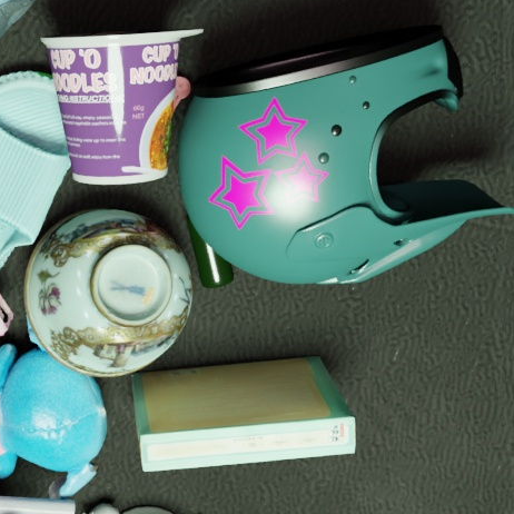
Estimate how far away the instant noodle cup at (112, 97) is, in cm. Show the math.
Endpoints: (201, 30), (76, 181)
Real size ~ 16.8 cm
Apparent size = sqrt((201 - 76)**2 + (181 - 30)**2) = 196 px
Focal length ~ 1020 px
Depth = focal length * real size / apparent size = 1020 * 16.8 / 196 = 87.4 cm
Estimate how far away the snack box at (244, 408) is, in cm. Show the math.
Endpoints: (136, 423), (346, 403)
Real size ~ 20.1 cm
Apparent size = sqrt((346 - 136)**2 + (423 - 403)**2) = 211 px
Depth = focal length * real size / apparent size = 1020 * 20.1 / 211 = 97.2 cm
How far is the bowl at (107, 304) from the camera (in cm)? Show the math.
Endpoints: (23, 293), (193, 293)
Real size ~ 15.3 cm
Apparent size = 193 - 23 = 170 px
Depth = focal length * real size / apparent size = 1020 * 15.3 / 170 = 91.8 cm
